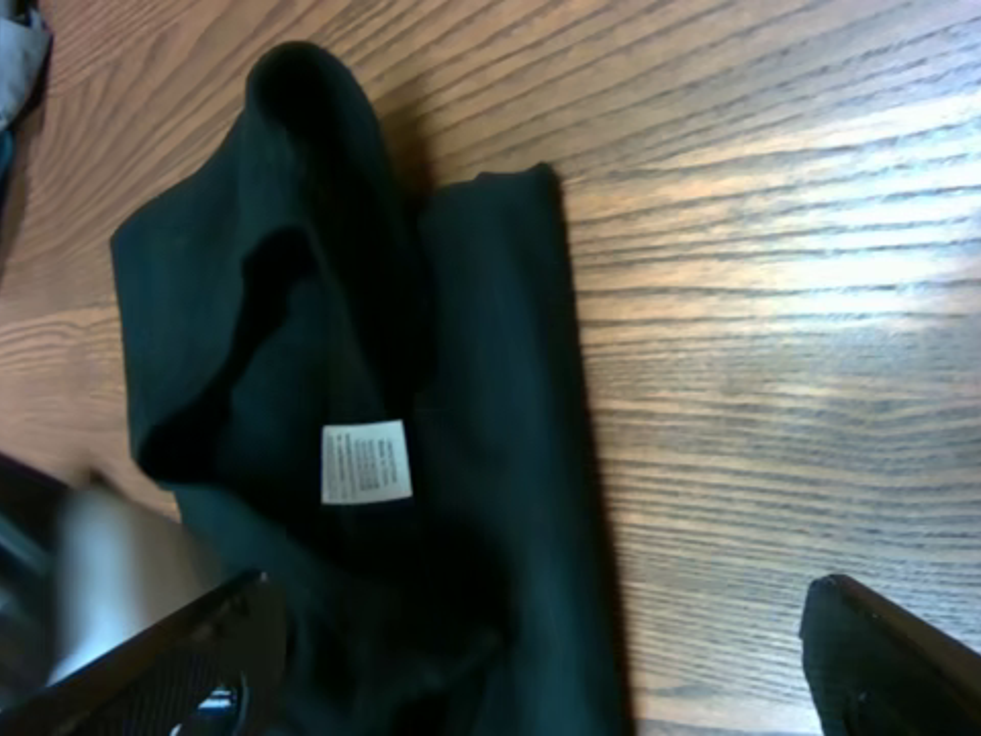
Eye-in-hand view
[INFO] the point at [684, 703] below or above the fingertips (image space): Below.
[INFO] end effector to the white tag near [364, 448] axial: 13.0 centimeters.
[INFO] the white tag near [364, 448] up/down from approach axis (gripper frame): Down 5.4 centimeters.
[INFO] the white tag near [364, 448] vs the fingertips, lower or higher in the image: Higher.
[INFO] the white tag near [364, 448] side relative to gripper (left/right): Left.
